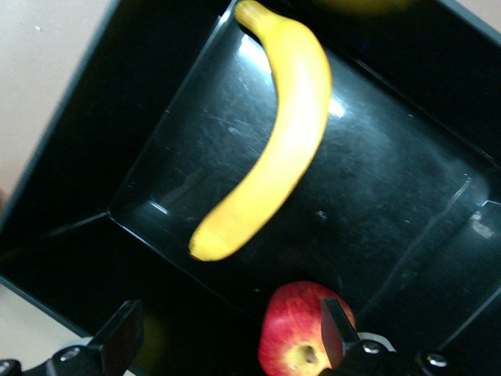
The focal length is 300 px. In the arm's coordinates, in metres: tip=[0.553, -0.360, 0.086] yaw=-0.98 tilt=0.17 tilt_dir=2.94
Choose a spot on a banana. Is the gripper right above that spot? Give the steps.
Banana: pixel (298, 60)
Going straight down, the gripper lands at: (253, 242)
Error right in the image ≈ 0.036 m
Error up in the image ≈ 0.136 m
Image right, in the arm's axes = (cos(yaw), sin(yaw)) = (cos(-0.98), sin(-0.98)) = (0.557, -0.830)
Image up, in the arm's axes = (-sin(yaw), cos(yaw)) = (0.830, 0.557)
Move = error right × image right + error up × image up = 0.036 × (0.557, -0.830) + 0.136 × (0.830, 0.557) = (0.133, 0.046) m
Target = tip + move = (0.553, -0.360) + (0.133, 0.046) = (0.686, -0.314) m
Length of the move = √(0.133² + 0.046²) = 0.141 m
Lined up (within 0.02 m)? 0.141 ≥ 0.02, so no
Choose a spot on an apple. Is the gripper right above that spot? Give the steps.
Apple: pixel (291, 345)
Going straight down, the gripper lands at: (253, 242)
Error right in the image ≈ 0.031 m
Error up in the image ≈ -0.046 m
Image right, in the arm's axes = (cos(yaw), sin(yaw)) = (cos(-0.98), sin(-0.98)) = (0.557, -0.830)
Image up, in the arm's axes = (-sin(yaw), cos(yaw)) = (0.830, 0.557)
Move = error right × image right + error up × image up = 0.031 × (0.557, -0.830) + (-0.046) × (0.830, 0.557) = (-0.021, -0.051) m
Target = tip + move = (0.553, -0.360) + (-0.021, -0.051) = (0.532, -0.411) m
Length of the move = √((-0.021)² + (-0.051)²) = 0.055 m
Lined up (within 0.02 m)? 0.055 ≥ 0.02, so no
